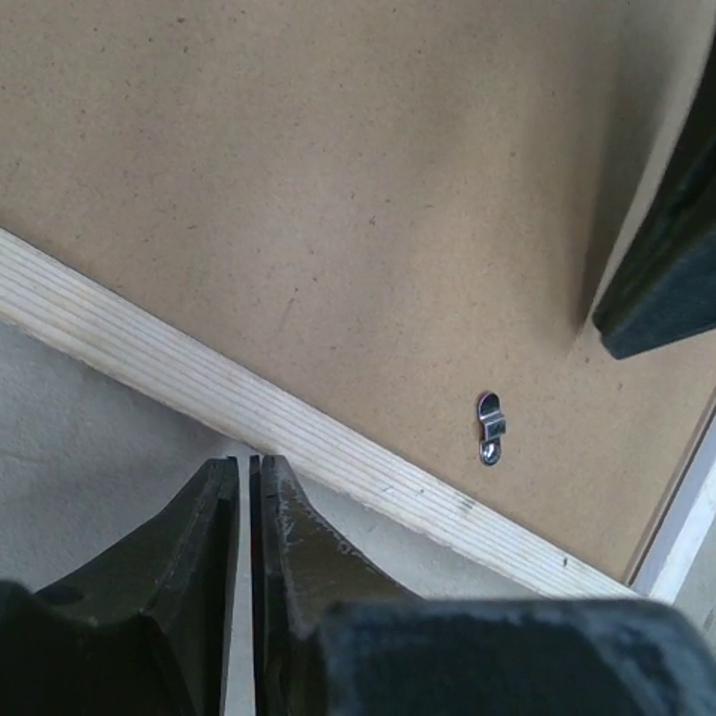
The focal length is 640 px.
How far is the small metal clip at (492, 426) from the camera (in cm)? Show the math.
True span ~ 2.2 cm
Opposite edges: (491, 392), (494, 464)
Apparent span = sqrt((494 - 491)**2 + (464 - 392)**2) = 72 px
Distance = focal length * true span / apparent span = 640 * 2.2 / 72 = 19.6 cm
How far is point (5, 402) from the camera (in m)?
0.14
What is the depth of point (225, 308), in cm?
14.7
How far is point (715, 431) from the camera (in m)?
0.23
